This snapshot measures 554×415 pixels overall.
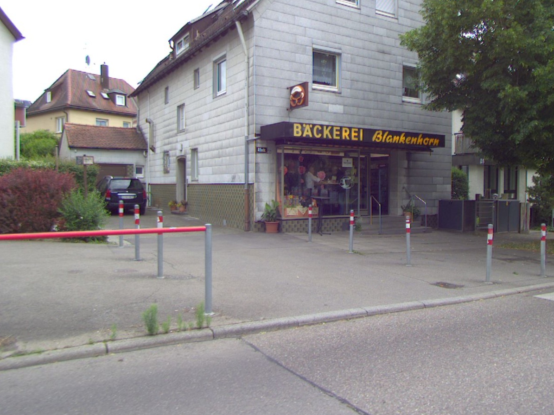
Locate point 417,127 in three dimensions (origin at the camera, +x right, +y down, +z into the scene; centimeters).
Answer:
(531, -292, 1707)

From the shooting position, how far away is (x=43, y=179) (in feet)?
34.4

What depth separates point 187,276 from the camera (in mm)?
6997

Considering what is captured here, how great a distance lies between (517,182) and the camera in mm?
24674

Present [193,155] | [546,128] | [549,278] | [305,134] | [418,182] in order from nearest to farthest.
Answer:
[549,278] → [546,128] → [305,134] → [418,182] → [193,155]

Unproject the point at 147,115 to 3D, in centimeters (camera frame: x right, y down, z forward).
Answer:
(-633, -435, 2236)

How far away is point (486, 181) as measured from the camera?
936 inches

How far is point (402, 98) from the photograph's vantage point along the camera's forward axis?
1654 cm

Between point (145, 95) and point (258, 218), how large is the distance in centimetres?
1301

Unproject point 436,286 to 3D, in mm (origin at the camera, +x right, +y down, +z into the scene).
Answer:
(2460, 1169, 7008)

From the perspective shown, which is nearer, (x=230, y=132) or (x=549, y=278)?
(x=549, y=278)

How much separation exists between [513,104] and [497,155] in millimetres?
4864

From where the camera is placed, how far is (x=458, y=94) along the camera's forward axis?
11.7 m

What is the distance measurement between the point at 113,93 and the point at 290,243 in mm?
35160

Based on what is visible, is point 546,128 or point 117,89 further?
point 117,89

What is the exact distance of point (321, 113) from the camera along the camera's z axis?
48.3ft

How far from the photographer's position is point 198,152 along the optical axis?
17.4 metres

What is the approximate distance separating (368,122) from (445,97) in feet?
13.3

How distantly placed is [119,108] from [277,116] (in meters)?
30.3

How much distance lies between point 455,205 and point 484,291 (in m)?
10.6

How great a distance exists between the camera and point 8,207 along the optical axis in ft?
33.8

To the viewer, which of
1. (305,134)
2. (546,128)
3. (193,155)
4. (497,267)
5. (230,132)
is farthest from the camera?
(193,155)

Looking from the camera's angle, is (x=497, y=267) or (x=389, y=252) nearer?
(x=497, y=267)
